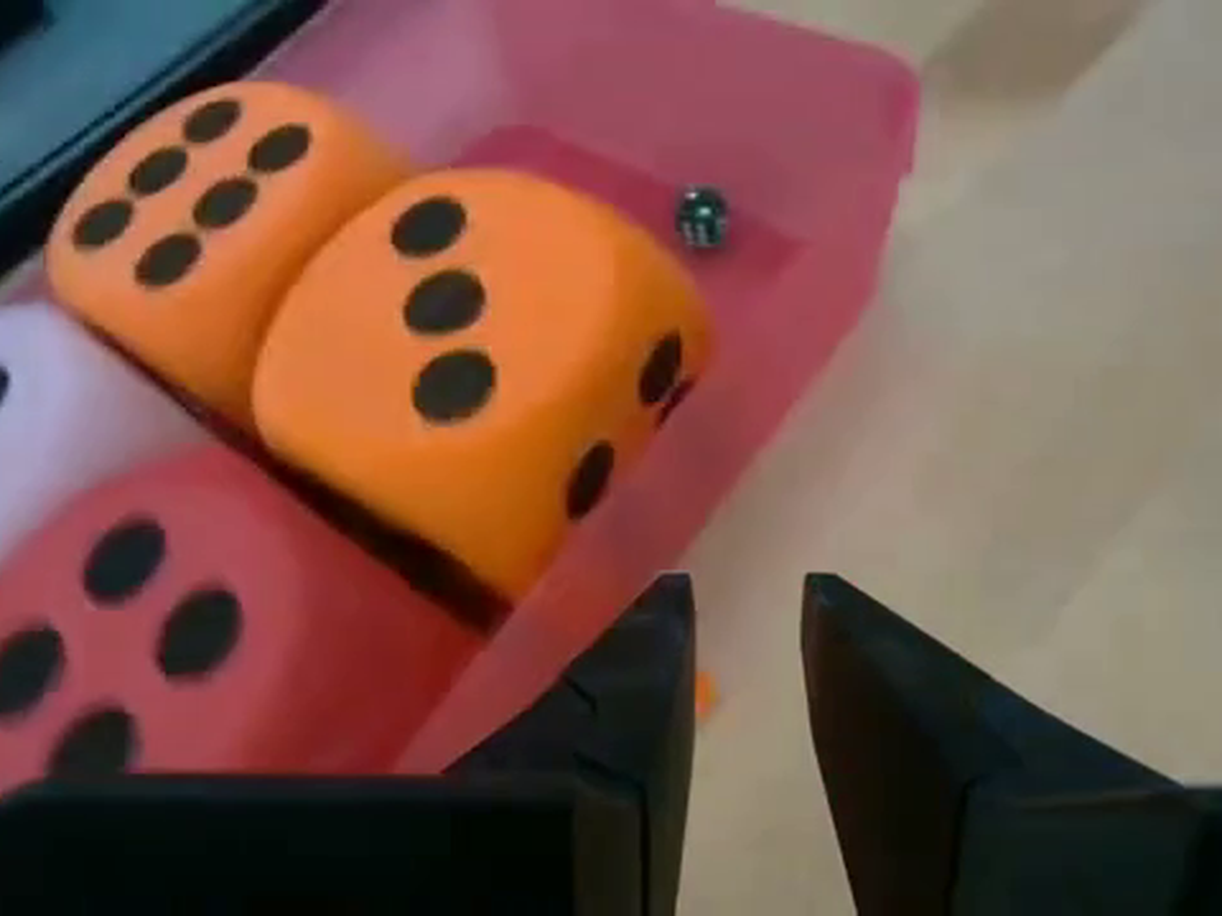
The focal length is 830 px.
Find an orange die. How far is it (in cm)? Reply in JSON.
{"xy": [487, 344], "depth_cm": 17.3}
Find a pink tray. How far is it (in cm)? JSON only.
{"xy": [640, 97], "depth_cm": 26.7}
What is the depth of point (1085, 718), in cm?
20.5
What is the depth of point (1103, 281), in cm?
25.3
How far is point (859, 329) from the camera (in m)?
0.26
